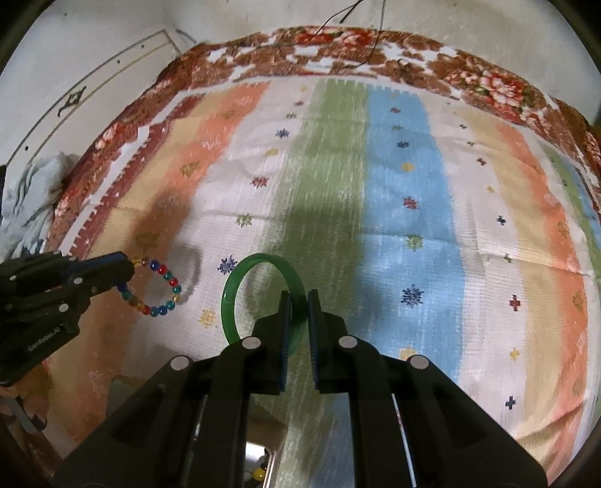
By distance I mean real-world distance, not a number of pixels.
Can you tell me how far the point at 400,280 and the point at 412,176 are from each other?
5.90 inches

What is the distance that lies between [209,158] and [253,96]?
0.217m

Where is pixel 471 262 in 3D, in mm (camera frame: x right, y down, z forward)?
(191, 22, 206)

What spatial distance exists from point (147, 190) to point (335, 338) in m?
0.377

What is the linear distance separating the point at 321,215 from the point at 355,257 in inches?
2.47

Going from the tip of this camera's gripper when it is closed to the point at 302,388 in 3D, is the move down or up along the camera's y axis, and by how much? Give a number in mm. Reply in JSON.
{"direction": "down", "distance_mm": 90}

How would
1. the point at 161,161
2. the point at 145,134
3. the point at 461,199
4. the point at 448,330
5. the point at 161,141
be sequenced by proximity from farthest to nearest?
the point at 145,134
the point at 161,141
the point at 161,161
the point at 461,199
the point at 448,330

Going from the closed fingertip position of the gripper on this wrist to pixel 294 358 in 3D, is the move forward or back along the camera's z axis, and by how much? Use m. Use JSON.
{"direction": "forward", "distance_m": 0.057}

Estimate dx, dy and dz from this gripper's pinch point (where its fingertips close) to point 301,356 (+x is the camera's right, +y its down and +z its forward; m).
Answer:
(-0.001, 0.063, 0.058)

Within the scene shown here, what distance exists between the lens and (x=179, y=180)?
1.032 feet

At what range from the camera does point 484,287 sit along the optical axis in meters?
0.190

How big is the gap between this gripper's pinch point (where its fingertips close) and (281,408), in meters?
0.116

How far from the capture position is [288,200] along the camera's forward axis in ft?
0.893

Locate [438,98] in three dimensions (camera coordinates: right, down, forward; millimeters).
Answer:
(327, -342, 392)

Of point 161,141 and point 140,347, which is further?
point 161,141

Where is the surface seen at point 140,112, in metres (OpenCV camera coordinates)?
(-0.493, -0.402, 0.495)

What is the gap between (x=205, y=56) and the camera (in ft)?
1.992

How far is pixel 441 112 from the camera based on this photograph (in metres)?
0.360

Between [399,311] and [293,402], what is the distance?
128 mm

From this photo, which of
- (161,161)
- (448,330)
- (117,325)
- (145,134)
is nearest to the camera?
(448,330)

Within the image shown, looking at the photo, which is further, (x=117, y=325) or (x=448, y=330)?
(x=117, y=325)

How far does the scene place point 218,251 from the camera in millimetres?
246

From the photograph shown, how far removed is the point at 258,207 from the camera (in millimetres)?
271

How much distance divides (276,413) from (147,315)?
174 mm

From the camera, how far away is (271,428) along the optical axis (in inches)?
6.07

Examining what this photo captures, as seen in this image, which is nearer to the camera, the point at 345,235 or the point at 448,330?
the point at 448,330

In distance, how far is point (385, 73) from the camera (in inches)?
18.16
